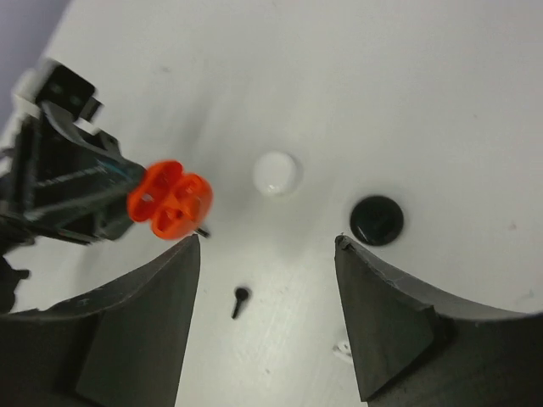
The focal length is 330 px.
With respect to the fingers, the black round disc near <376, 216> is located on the right.
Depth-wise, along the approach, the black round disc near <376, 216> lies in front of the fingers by 0.10 meters.
